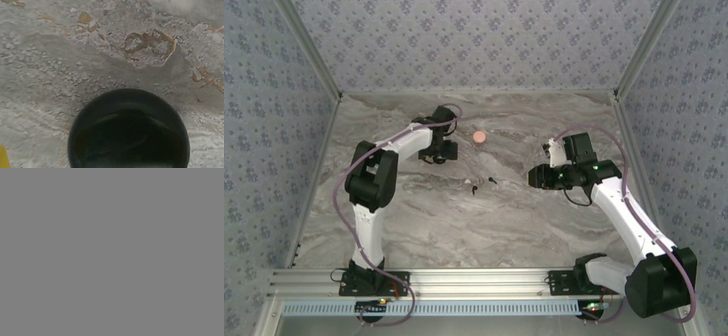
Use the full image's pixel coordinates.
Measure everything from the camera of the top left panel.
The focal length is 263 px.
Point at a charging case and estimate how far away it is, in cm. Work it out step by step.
Position in the image: (128, 148)
Endpoints: (67, 148), (189, 148)
Span in pixels = 189 - 67 = 122 px
Real span ≈ 4.8 cm
Depth = focal length · real span / span in pixels = 263 · 4.8 / 122 = 10.3 cm
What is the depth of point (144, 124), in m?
0.099
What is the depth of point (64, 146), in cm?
12.5
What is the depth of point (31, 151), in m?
0.126
